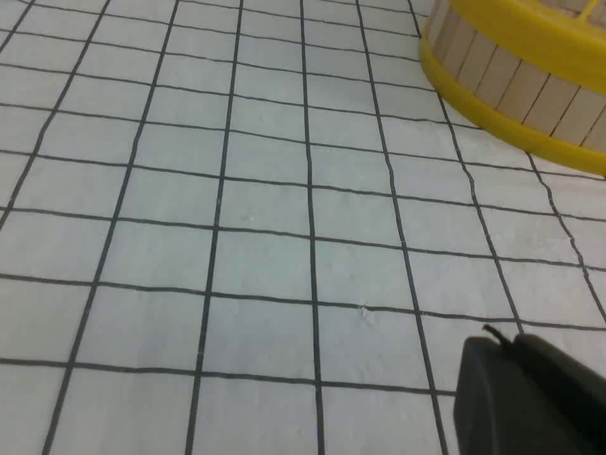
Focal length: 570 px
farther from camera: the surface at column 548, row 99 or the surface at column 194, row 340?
The surface at column 548, row 99.
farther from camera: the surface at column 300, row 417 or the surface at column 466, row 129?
The surface at column 466, row 129.
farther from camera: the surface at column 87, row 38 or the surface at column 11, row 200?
The surface at column 87, row 38.
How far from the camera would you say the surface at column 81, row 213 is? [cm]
Roughly 26.7 cm.
